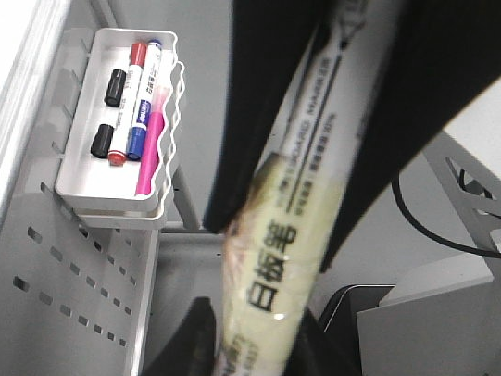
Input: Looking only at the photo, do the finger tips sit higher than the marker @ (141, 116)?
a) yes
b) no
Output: b
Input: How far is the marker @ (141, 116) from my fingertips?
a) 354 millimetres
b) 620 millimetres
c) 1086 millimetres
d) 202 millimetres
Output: a
